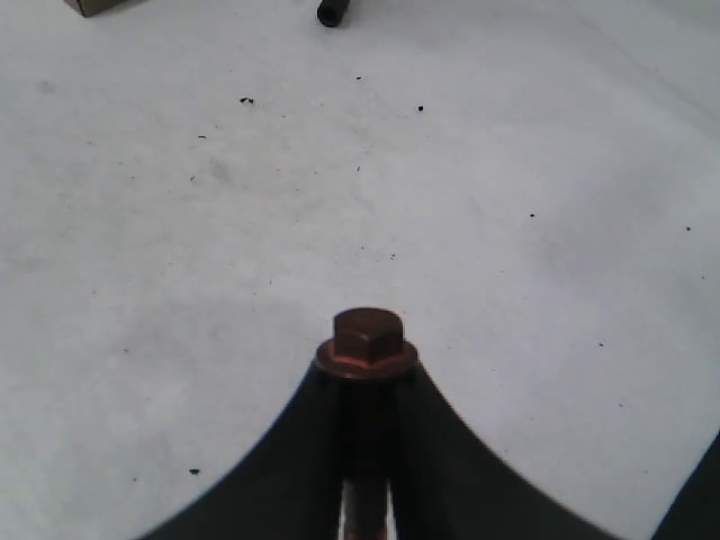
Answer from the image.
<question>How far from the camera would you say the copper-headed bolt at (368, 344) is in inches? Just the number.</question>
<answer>4.0</answer>
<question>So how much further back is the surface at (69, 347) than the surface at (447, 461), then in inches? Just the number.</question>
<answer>6.7</answer>
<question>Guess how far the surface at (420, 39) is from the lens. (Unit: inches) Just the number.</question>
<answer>15.1</answer>
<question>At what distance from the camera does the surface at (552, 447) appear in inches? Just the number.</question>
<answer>9.4</answer>
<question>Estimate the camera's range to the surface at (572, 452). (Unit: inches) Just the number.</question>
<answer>9.3</answer>
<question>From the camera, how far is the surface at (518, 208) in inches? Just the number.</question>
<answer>12.1</answer>
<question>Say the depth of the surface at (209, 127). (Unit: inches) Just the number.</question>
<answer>12.8</answer>
